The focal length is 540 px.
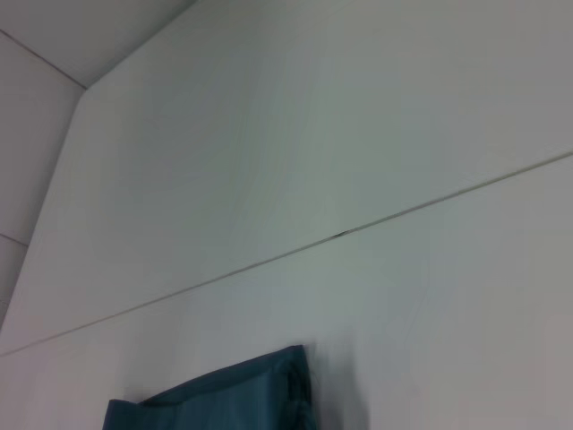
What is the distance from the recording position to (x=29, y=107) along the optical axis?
1086 mm

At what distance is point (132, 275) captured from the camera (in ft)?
2.305

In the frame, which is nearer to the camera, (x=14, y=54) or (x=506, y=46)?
(x=506, y=46)

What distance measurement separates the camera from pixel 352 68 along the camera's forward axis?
1.931ft

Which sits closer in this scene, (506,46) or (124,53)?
(506,46)

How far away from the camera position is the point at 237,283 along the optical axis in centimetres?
55.4

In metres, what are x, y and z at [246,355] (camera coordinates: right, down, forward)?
(-0.041, 0.126, 0.496)

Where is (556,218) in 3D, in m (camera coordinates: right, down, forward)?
(0.176, 0.001, 0.365)

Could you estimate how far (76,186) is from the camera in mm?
976

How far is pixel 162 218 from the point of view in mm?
718

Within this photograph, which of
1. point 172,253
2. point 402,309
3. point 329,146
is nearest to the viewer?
point 402,309

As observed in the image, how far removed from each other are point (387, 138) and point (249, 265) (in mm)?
188

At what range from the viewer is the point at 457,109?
464mm

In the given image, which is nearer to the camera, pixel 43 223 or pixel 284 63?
pixel 284 63

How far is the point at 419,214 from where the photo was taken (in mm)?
440

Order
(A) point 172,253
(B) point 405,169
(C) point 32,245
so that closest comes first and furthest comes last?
(B) point 405,169
(A) point 172,253
(C) point 32,245

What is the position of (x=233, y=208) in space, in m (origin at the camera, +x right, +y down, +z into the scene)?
(-0.067, -0.010, 0.619)

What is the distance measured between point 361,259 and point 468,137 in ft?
0.434

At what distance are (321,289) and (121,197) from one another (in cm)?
47.1

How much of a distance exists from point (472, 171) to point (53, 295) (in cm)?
66.8

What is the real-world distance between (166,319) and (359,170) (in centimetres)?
27.5

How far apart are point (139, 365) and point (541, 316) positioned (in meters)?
0.429

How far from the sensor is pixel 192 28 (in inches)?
37.28
